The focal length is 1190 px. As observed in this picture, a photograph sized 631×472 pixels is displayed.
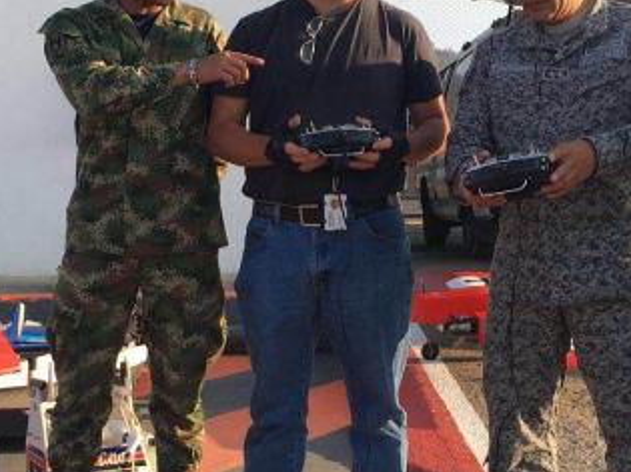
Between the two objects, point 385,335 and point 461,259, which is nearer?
point 385,335

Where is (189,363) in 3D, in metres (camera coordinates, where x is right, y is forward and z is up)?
(-0.44, 4.11, -0.44)

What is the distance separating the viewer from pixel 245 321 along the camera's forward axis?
3.92 metres

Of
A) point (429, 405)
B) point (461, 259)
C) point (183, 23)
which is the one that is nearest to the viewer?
point (183, 23)

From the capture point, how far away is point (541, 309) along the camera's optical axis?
3.63 metres

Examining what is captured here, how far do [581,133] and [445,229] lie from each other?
34.0 ft

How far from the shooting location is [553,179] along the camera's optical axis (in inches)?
132

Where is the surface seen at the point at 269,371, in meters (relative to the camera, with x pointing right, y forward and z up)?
(-0.15, 3.82, -0.43)

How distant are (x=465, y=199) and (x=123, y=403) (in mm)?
1759

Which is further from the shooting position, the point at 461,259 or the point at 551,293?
the point at 461,259

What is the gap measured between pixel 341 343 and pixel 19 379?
2617mm

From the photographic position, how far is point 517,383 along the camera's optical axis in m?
3.69

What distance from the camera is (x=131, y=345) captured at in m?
5.76

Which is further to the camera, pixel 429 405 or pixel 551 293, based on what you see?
pixel 429 405

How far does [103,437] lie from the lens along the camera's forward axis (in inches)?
177

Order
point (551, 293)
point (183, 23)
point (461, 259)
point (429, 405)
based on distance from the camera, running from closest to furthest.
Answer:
point (551, 293) → point (183, 23) → point (429, 405) → point (461, 259)

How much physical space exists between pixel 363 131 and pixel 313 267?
47 cm

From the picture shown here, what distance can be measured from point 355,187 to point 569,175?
0.73 meters

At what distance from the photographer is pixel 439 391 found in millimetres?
6781

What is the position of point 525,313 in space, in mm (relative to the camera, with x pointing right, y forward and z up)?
(652, 3674, -239)

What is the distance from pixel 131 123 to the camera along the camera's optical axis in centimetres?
410

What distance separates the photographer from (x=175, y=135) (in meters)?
4.10

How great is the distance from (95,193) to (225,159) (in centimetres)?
49
